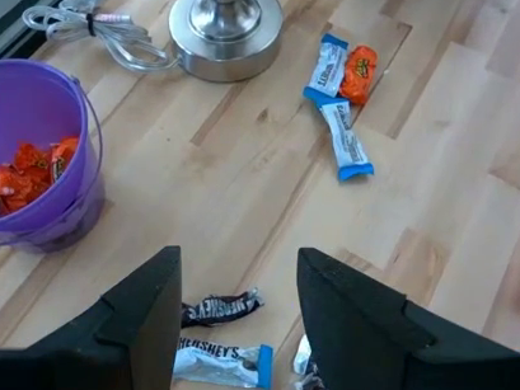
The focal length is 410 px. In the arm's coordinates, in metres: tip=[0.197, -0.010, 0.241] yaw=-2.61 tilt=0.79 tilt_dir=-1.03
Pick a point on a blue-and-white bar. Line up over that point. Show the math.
Blue-and-white bar: pixel (223, 365)
Spot straight below the gripper: (220, 346)
Gap right in the picture ≈ 0.002 m
Gap up in the picture ≈ -0.015 m
Picture right, in the arm's axes = (cos(yaw), sin(yaw)) = (cos(-2.61), sin(-2.61)) = (-0.862, -0.507)
Picture up, in the arm's axes = (-sin(yaw), cos(yaw)) = (0.507, -0.862)
Move = gap right × picture right + gap up × picture up = 0.002 × (-0.862, -0.507) + (-0.015) × (0.507, -0.862) = (-0.009, 0.012) m
New position = tip + move = (0.197, -0.010) + (-0.009, 0.012) = (0.188, 0.002) m
Distance to move = √((-0.009)² + 0.012²) = 0.015 m
Lined up to begin with (within 0.02 m)? 0.015 < 0.02, so yes
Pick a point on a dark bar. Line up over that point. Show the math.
Dark bar: pixel (220, 306)
Spot straight below the gripper: (220, 346)
Gap right in the picture ≈ 0.000 m
Gap up in the picture ≈ 0.030 m
Picture right, in the arm's axes = (cos(yaw), sin(yaw)) = (cos(-2.61), sin(-2.61)) = (-0.862, -0.507)
Picture up, in the arm's axes = (-sin(yaw), cos(yaw)) = (0.507, -0.862)
Move = gap right × picture right + gap up × picture up = 0.000 × (-0.862, -0.507) + 0.030 × (0.507, -0.862) = (0.015, -0.026) m
New position = tip + move = (0.197, -0.010) + (0.015, -0.026) = (0.212, -0.036) m
Distance to move = √(0.015² + (-0.026)²) = 0.030 m
Lined up to begin with (within 0.02 m)? 0.030 ≥ 0.02, so no
